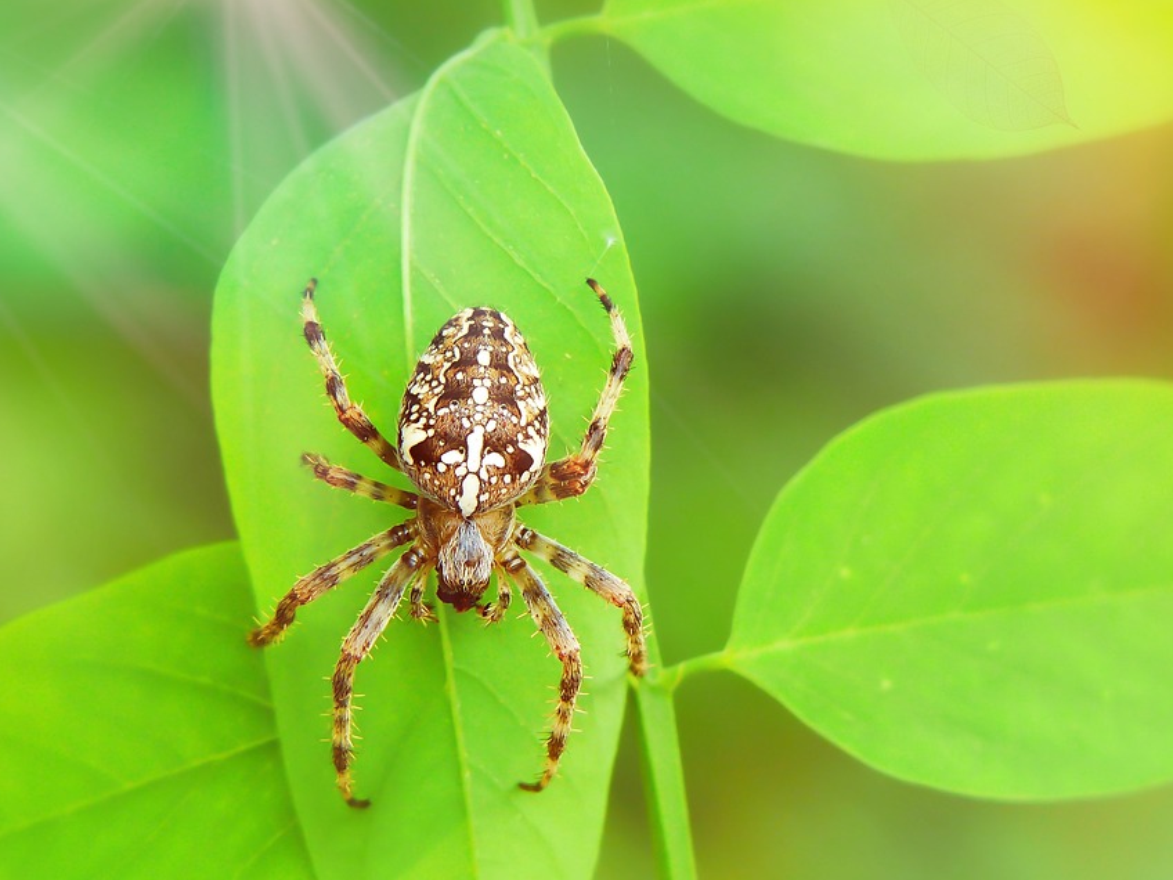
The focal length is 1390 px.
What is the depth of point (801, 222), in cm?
8.4
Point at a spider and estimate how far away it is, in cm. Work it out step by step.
Pixel: (464, 504)
Edges: (364, 805), (495, 309)
Span in the image = √((495 − 364)² + (805 − 309)²) = 513 px
Actual span ≈ 2.6 cm
Depth = focal length × actual span ÷ span in the image = 1390 × 2.6 ÷ 513 = 7.0 cm
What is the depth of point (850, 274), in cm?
8.4
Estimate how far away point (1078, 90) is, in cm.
7.6
